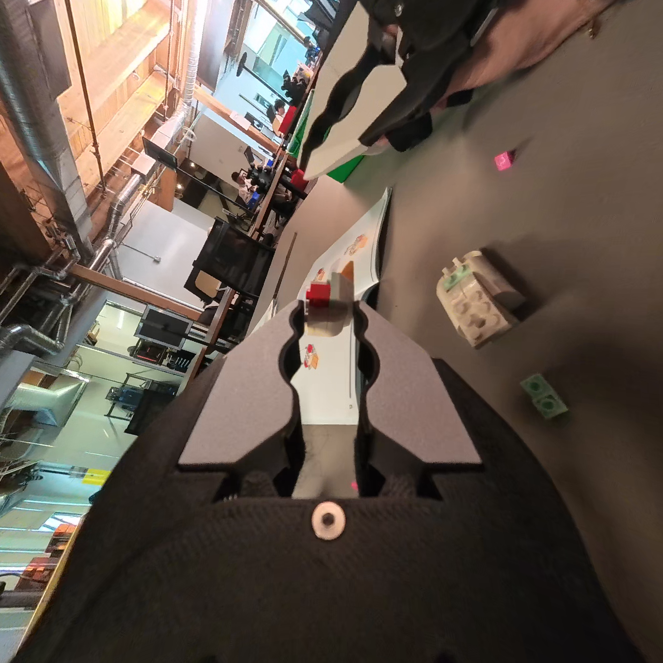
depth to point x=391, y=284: 23 centimetres
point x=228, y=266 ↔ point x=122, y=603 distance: 225 centimetres
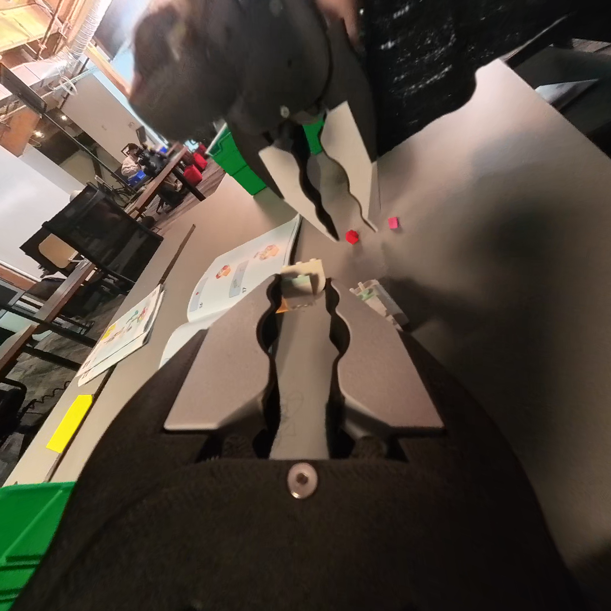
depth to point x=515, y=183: 18 centimetres
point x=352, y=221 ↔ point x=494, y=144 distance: 13 centimetres
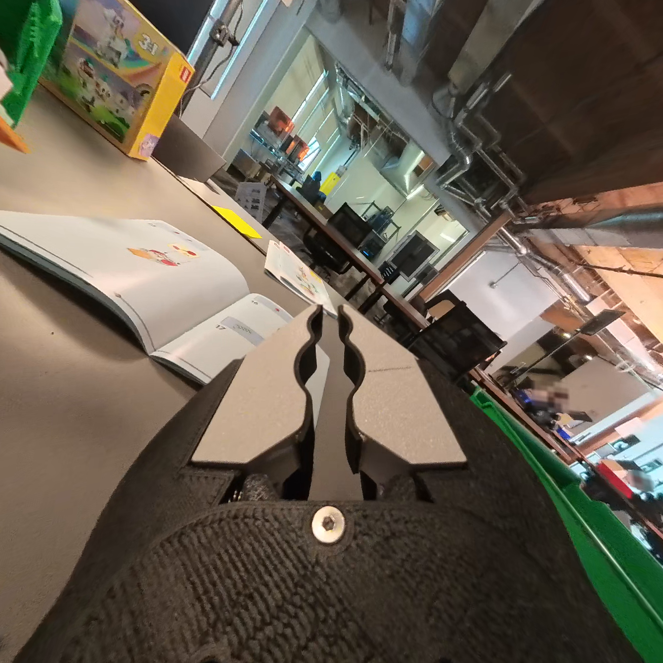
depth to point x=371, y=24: 398 centimetres
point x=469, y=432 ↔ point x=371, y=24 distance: 592 centimetres
